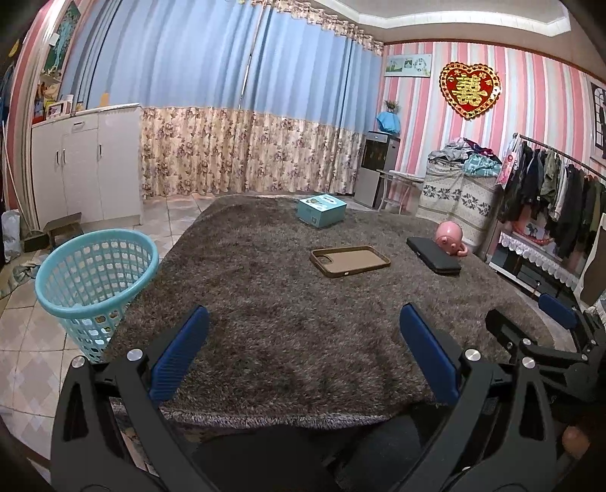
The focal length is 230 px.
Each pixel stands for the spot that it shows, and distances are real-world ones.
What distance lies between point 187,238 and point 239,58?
238.7cm

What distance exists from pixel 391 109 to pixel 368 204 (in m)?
1.410

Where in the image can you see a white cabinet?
(87,167)

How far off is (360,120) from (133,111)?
9.067ft

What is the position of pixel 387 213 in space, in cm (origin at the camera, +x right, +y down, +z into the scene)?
(27.1, -8.9, 70.8)

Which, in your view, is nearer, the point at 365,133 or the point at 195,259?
the point at 195,259

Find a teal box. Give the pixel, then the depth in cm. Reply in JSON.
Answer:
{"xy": [321, 210], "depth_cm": 52.9}

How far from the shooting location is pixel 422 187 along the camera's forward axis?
2.235m

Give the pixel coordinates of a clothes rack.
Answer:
[557, 204]

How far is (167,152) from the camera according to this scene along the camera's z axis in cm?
191.6

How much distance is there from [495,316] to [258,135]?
2619mm

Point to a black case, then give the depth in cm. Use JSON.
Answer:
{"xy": [434, 256], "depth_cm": 48.1}

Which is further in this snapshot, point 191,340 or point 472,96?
point 472,96

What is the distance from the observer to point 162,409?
137mm

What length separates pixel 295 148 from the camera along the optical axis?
2684 millimetres

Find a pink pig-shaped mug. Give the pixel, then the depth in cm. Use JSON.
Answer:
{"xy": [451, 238], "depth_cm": 51.1}

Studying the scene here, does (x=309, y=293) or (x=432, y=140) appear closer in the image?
(x=309, y=293)

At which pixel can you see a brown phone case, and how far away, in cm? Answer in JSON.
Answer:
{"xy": [350, 260], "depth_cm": 43.1}

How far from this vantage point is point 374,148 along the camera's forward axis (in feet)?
9.494

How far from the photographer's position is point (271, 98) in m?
2.223

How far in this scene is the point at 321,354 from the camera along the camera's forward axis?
0.228 m

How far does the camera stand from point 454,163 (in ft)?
6.035

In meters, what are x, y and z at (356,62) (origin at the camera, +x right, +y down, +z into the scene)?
(0.757, -2.469, 2.470)
